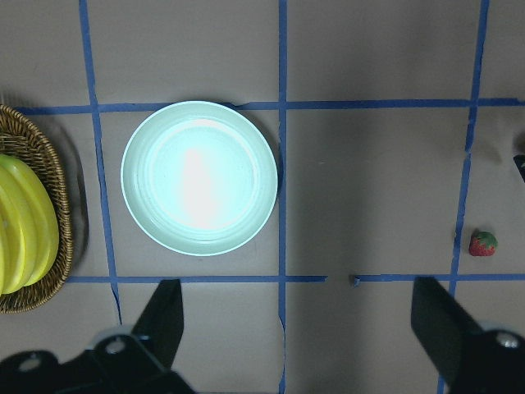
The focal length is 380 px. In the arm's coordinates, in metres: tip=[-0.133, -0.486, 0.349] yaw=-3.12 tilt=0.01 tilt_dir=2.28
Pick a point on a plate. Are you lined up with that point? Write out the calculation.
Plate: at (199, 171)
Going straight down, the gripper lands at: (283, 169)
Error right in the image ~ -0.108 m
Error up in the image ~ 0.000 m
Image right, in the arm's axes = (cos(yaw), sin(yaw)) = (cos(-3.12), sin(-3.12)) = (-1.000, -0.022)
Image up, in the arm's axes = (-sin(yaw), cos(yaw)) = (0.022, -1.000)
Move = error right * image right + error up * image up = -0.108 * (-1.000, -0.022) + 0.000 * (0.022, -1.000) = (0.108, 0.002) m
New position = tip + move = (-0.133, -0.486) + (0.108, 0.002) = (-0.025, -0.484) m
Length of the move = sqrt(0.108**2 + 0.002**2) = 0.108 m
Lined up (within 0.02 m)? 0.108 >= 0.02, so no
